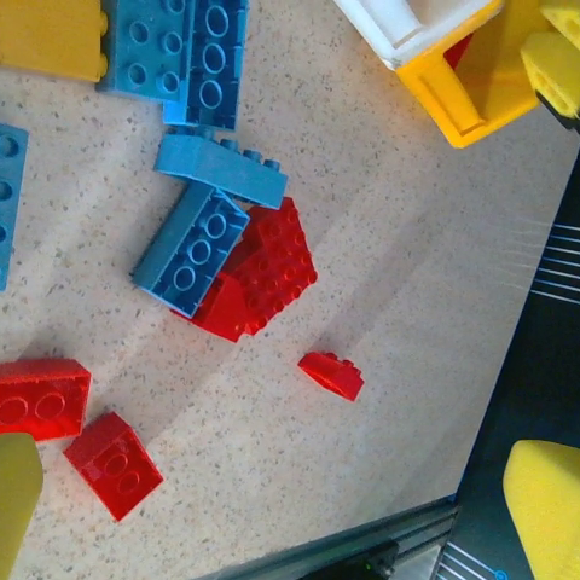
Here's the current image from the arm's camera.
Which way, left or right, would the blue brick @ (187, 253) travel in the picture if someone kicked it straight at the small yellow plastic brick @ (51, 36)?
left

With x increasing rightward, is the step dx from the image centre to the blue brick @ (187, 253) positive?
no

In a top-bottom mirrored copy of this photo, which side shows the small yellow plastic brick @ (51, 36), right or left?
left

